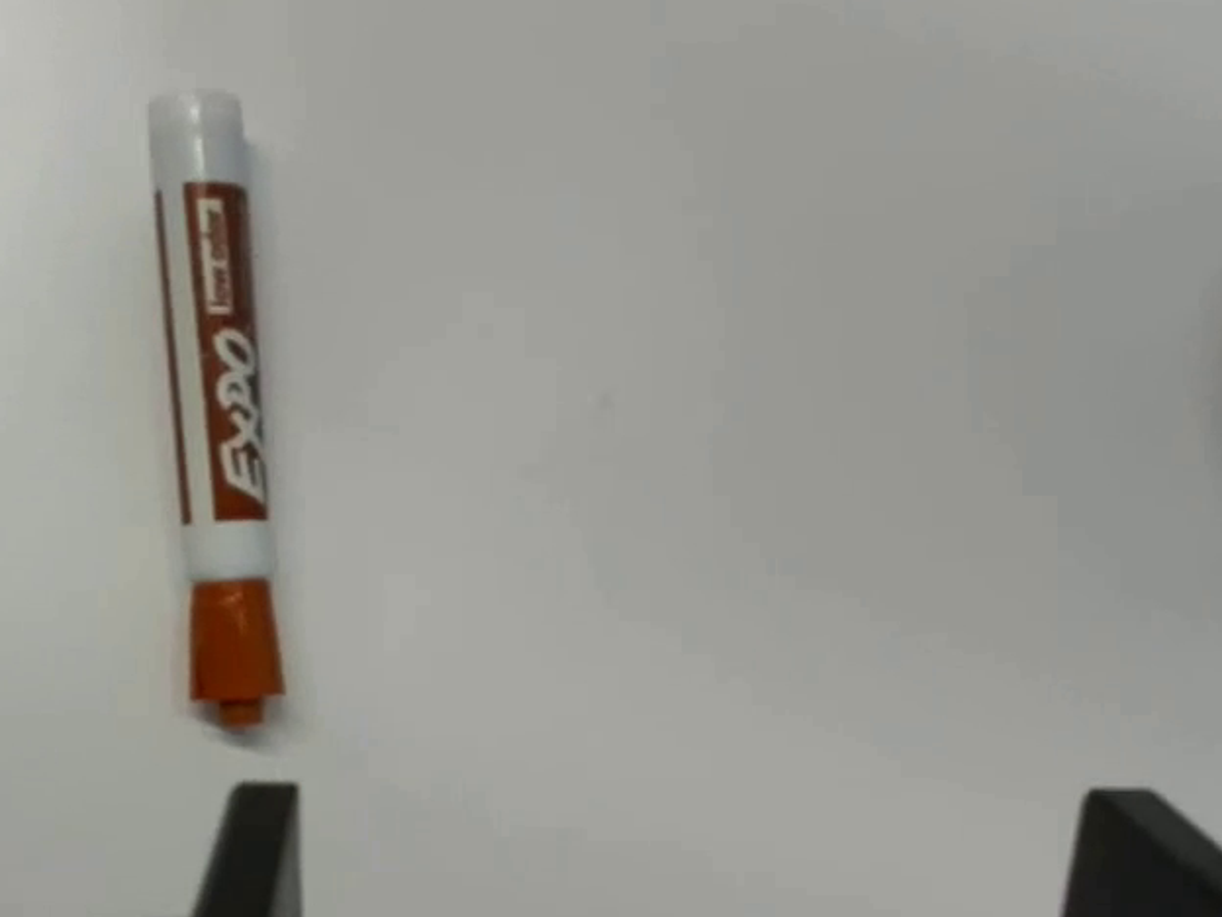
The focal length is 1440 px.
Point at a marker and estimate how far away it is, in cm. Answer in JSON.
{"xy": [216, 416], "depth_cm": 27.5}
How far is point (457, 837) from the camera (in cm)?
30.1
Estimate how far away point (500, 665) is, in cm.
30.2
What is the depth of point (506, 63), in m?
0.300
